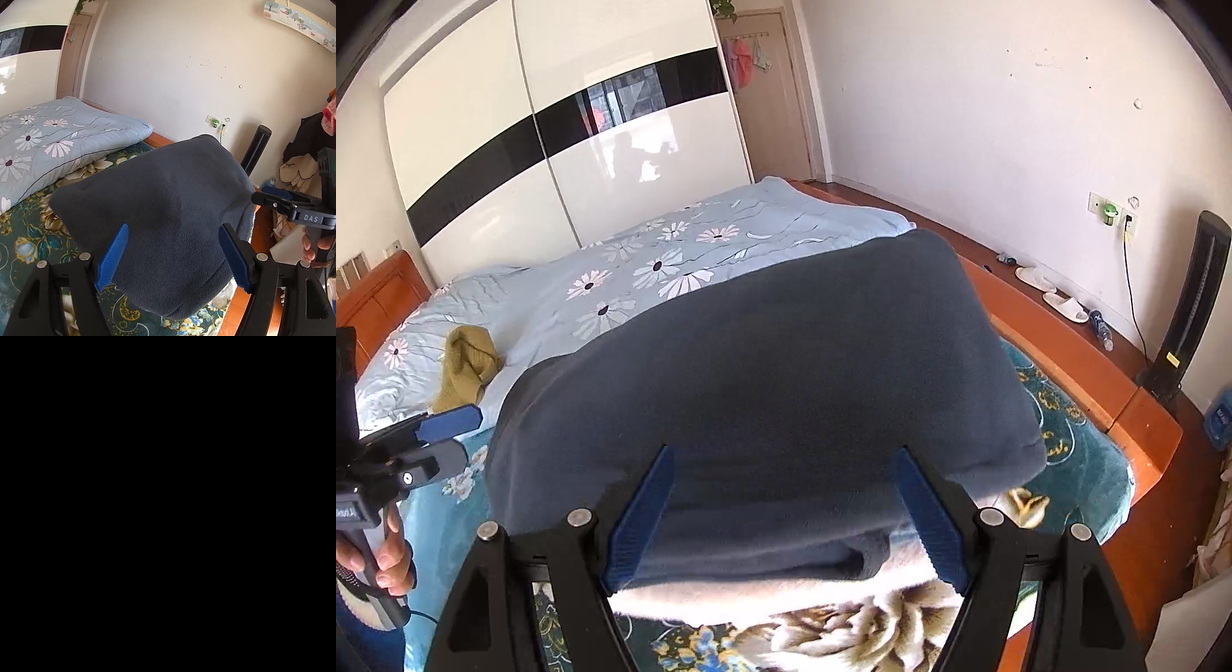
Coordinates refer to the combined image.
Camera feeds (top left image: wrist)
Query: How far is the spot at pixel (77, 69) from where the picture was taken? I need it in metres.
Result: around 2.45 meters
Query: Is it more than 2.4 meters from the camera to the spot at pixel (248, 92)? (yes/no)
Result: no
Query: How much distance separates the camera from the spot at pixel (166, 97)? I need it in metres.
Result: around 1.88 meters
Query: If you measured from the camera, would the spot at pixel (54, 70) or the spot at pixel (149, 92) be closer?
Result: the spot at pixel (54, 70)
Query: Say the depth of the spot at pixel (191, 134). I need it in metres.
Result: around 1.89 meters
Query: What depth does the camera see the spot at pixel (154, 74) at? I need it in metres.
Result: around 1.83 meters
